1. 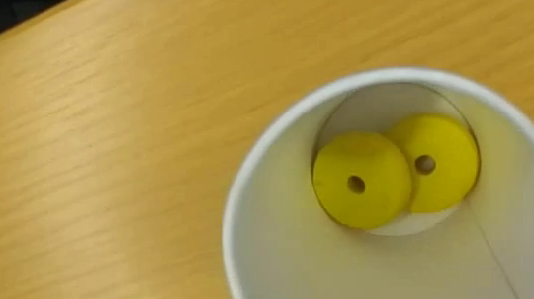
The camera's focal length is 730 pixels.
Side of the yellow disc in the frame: right.
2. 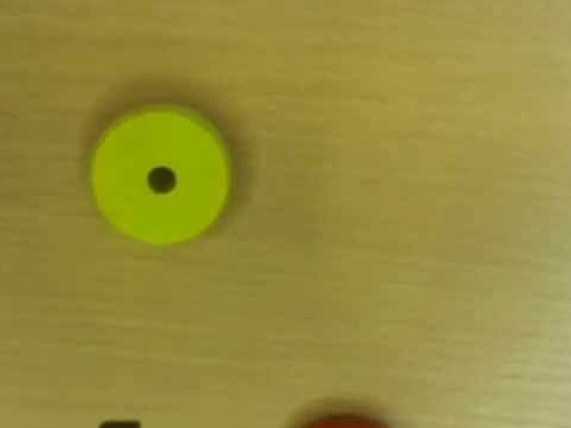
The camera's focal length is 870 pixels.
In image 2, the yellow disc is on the left.
